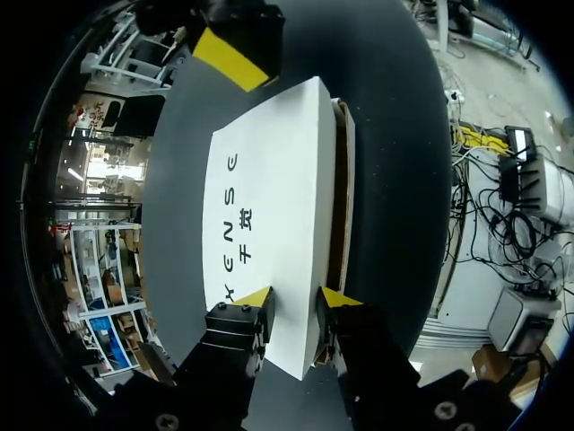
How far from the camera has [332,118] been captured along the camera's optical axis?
11.0 cm

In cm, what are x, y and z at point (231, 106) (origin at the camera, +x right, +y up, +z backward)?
(-9.4, 17.2, -23.2)

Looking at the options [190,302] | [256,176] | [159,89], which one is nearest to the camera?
[256,176]

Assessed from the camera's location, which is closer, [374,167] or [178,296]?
[374,167]

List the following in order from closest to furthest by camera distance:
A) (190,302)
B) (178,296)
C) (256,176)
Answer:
(256,176) < (190,302) < (178,296)

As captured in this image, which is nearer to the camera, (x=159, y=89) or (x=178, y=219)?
(x=178, y=219)

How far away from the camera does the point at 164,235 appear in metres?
0.349

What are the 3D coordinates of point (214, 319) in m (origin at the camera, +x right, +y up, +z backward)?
(-0.037, -0.045, -0.074)

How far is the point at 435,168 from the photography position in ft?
0.365

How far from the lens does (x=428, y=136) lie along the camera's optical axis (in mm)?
112

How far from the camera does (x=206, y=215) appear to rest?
0.172 m

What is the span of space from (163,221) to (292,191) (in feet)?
1.252

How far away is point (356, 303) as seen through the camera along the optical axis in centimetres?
8.6

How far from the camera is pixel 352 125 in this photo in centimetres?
13.1

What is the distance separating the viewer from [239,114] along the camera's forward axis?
0.222m

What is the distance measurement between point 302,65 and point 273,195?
18.1 centimetres

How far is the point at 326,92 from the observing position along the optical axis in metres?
0.102

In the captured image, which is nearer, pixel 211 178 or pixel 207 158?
pixel 211 178

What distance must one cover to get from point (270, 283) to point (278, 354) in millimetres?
60

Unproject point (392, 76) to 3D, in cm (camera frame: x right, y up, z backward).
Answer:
(9.1, 13.6, -12.1)

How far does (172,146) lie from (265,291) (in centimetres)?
40.9

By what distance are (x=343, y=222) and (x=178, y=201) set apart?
31.1cm

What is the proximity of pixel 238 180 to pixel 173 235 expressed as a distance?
273 millimetres
